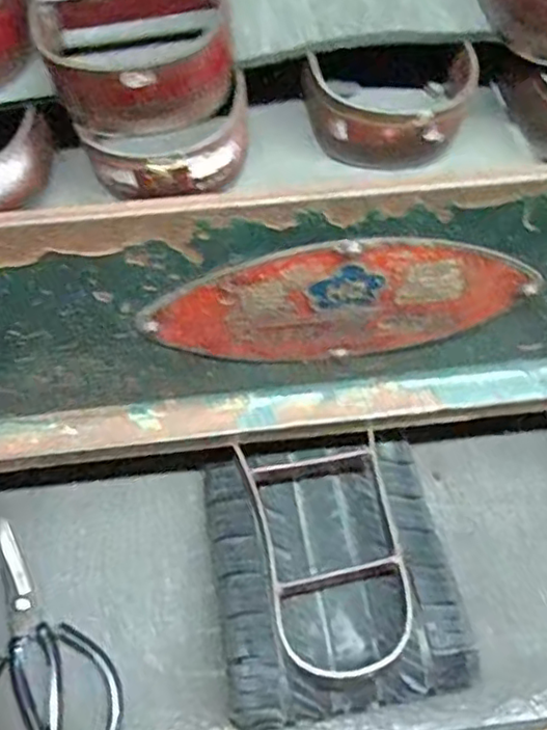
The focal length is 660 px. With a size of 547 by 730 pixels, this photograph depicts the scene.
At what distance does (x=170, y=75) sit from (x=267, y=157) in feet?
0.255

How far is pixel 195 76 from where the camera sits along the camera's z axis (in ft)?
0.974

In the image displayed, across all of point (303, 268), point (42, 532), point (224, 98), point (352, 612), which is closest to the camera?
point (224, 98)

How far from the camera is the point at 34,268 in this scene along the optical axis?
0.336 meters

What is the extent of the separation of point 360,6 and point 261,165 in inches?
3.81

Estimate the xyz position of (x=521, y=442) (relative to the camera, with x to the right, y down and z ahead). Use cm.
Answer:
(22.0, 6.8, 58.6)

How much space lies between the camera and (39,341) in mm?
397

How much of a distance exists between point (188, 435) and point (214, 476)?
6.9 centimetres

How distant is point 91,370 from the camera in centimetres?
43.4

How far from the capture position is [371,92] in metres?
0.365

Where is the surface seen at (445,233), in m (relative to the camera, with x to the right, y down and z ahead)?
(0.093, -0.071, 0.346)

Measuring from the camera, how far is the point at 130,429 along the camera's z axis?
19.35 inches

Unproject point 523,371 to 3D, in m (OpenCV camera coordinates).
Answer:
(0.189, 0.004, 0.496)

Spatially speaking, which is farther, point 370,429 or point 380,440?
point 380,440

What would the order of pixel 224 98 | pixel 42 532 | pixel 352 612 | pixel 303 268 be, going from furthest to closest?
1. pixel 42 532
2. pixel 352 612
3. pixel 303 268
4. pixel 224 98

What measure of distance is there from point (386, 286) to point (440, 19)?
5.78 inches

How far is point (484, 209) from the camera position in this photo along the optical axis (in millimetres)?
332

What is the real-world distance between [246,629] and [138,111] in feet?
1.129

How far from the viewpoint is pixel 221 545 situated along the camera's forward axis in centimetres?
51.1

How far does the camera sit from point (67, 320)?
1.233ft

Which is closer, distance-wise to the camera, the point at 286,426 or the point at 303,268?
the point at 303,268

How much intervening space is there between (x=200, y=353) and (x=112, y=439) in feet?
0.376
